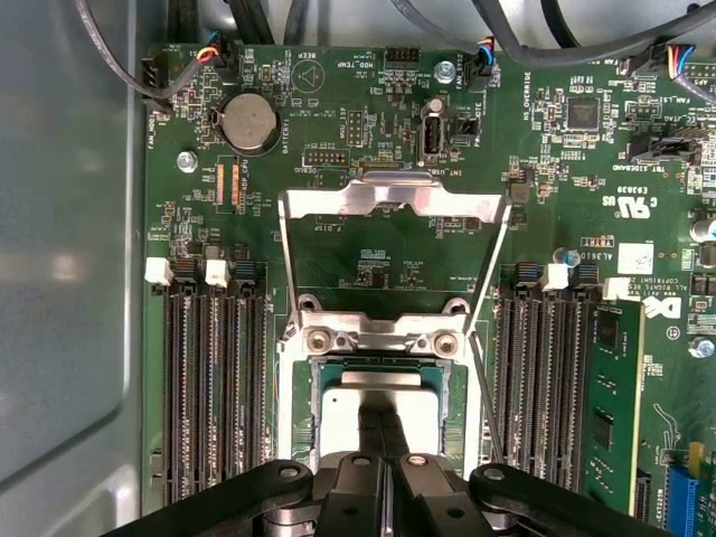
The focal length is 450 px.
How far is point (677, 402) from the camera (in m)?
0.170
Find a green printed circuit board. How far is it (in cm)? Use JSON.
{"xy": [369, 112], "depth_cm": 16.7}
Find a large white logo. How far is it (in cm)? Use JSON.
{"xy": [660, 305], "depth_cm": 16.9}
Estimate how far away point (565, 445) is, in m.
0.167
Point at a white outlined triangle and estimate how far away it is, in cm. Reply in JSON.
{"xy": [310, 75], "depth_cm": 16.6}
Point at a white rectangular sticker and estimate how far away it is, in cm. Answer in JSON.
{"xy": [637, 257], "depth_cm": 16.8}
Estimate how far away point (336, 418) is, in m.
0.162
